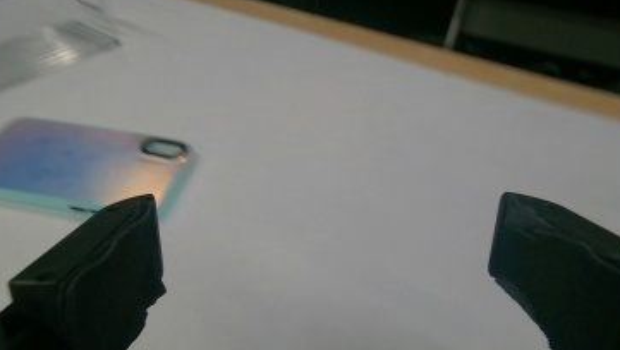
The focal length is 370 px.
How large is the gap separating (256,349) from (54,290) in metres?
0.14

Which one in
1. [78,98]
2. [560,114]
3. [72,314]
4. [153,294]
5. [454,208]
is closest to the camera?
[72,314]

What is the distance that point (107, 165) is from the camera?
26.7 cm

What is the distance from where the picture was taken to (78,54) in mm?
392

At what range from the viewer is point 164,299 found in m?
0.19

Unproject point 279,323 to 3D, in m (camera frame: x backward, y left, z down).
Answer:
(-0.189, 0.016, 0.076)

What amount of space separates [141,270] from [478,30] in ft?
5.61

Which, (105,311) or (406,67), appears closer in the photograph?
(105,311)

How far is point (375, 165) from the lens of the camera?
0.29 m

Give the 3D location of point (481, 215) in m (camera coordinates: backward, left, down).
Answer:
(-0.253, -0.114, 0.027)

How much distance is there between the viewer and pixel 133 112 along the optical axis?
0.32 meters

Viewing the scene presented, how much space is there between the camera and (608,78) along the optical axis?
138.4 cm

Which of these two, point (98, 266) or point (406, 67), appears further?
point (406, 67)

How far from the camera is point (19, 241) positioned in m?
0.21

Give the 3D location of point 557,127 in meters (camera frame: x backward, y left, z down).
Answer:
(-0.338, -0.217, -0.041)

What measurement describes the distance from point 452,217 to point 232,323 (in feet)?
0.51

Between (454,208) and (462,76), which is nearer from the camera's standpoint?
(454,208)

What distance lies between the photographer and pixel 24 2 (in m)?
0.38

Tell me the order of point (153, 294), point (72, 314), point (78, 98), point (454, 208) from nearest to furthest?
1. point (72, 314)
2. point (153, 294)
3. point (454, 208)
4. point (78, 98)

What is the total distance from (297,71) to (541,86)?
0.911ft

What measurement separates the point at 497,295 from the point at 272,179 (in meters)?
0.16

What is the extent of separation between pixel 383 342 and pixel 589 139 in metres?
0.27

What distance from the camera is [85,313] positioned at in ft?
0.19
